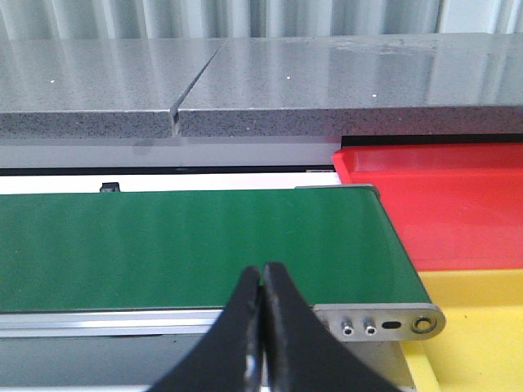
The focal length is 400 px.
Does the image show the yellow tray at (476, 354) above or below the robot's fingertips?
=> below
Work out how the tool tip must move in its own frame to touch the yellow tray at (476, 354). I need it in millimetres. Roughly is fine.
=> 155 millimeters right; 149 millimeters down; 138 millimeters forward
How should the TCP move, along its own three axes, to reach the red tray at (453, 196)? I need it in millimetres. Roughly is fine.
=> 232 millimeters right; 115 millimeters down; 365 millimeters forward
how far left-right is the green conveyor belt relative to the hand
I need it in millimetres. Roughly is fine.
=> 105 millimeters left
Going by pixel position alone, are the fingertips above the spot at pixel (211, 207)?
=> no
